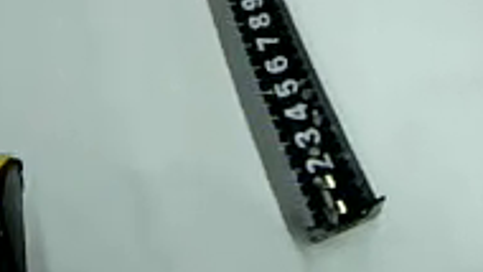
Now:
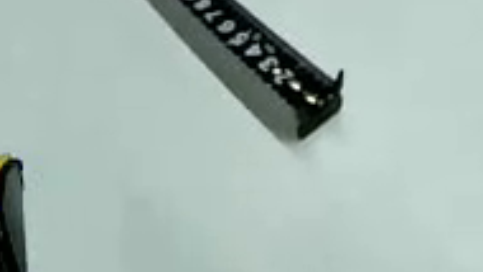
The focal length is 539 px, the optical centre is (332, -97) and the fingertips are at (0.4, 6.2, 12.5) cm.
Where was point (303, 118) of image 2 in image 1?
[325, 223]
